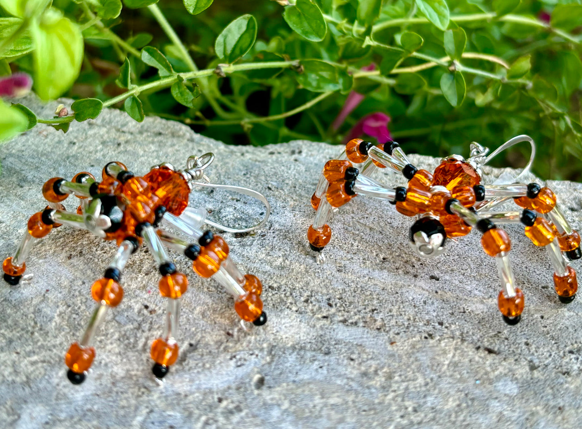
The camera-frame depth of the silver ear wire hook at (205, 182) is 13.9 cm.
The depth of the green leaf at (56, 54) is 9.9 cm.
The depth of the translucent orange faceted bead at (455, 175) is 12.8 cm.
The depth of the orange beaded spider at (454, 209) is 11.9 cm.
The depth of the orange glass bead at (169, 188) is 12.3 cm.
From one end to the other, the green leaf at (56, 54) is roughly 1.0 cm.
